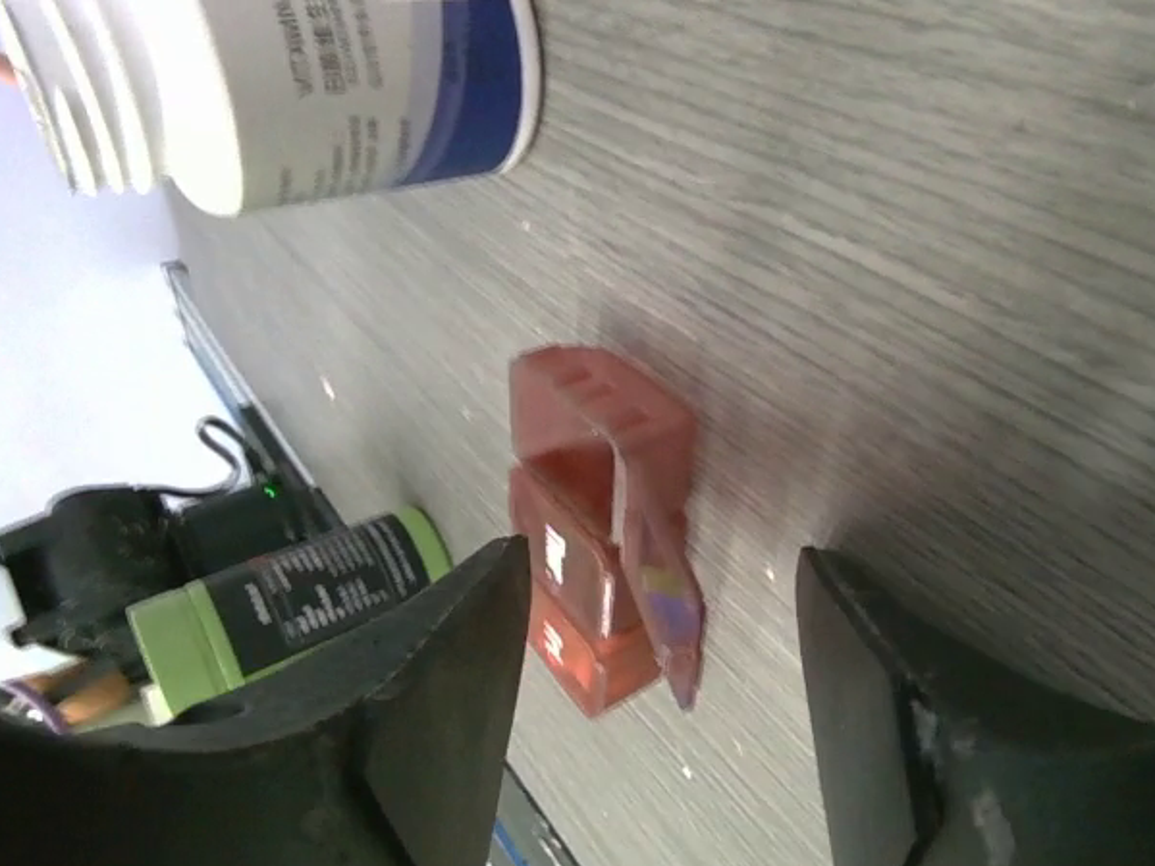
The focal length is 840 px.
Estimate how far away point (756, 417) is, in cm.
15.3
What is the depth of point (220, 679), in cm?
28.3
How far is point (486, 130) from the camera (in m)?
0.169
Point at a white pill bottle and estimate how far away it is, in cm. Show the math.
Position in the image: (268, 101)
Edge pixels: (31, 108), (538, 108)
Size in the image = 538 - 31 = 507 px
Actual size ~ 8.6 cm
Distance from the camera = focal length * actual size / size in the image = 840 * 8.6 / 507 = 14.2 cm
